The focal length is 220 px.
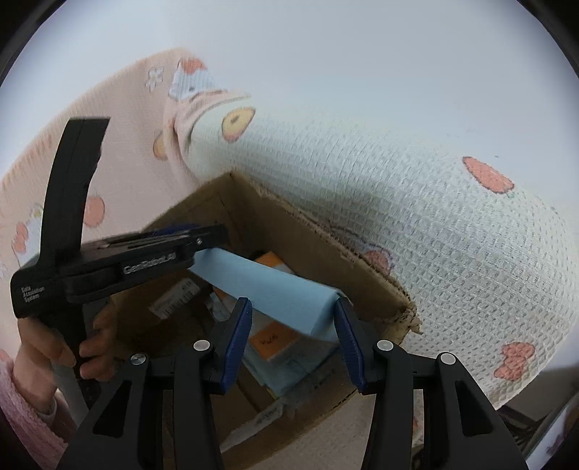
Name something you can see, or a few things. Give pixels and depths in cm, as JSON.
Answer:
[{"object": "brown cardboard box", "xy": [318, 235], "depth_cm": 17.5}, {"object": "long light-blue foam block", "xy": [267, 289], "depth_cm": 13.7}]

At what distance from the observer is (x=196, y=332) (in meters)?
0.294

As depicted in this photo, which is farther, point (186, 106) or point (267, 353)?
point (186, 106)

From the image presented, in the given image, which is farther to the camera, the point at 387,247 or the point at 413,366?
the point at 387,247

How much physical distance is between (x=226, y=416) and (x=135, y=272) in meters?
0.227

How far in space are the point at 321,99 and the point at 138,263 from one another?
0.231 m

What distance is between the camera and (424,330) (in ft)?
0.542

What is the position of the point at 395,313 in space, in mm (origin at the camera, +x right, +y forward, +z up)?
(72, 136, -49)

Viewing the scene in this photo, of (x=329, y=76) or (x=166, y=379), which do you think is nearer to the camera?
(x=166, y=379)

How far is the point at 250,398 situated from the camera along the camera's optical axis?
0.229 meters

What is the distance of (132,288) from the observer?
22.3 cm

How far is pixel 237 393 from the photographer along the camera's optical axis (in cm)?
23.4

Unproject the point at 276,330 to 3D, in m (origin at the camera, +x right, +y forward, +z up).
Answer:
(-0.013, 0.195, -0.081)

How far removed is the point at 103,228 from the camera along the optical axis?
345mm

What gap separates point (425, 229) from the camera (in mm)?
138

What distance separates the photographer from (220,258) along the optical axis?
0.541 feet

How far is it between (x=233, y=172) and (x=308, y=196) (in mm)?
97

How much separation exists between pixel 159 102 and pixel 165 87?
0.035 meters
